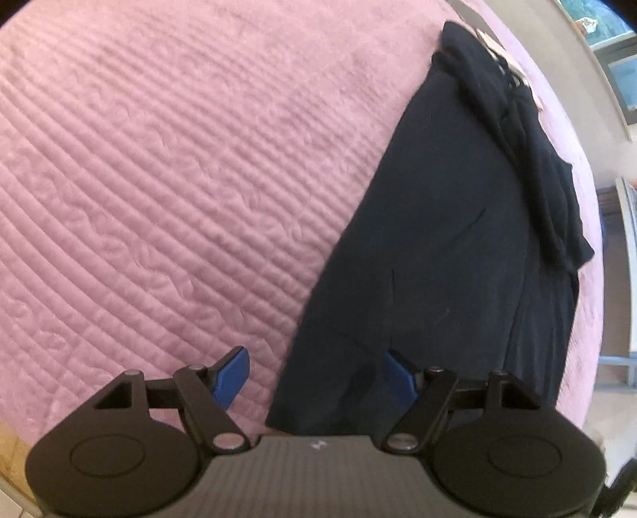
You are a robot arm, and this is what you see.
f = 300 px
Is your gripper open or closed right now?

My gripper is open, with a wide gap between its two fingers.

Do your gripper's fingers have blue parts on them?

Yes, they do.

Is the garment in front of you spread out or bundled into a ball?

It is spread out mostly flat, with some bunching toward its far end.

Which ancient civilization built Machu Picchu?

The Inca

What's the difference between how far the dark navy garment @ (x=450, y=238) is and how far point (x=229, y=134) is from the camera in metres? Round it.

~0.06 meters

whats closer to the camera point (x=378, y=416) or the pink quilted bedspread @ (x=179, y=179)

the pink quilted bedspread @ (x=179, y=179)

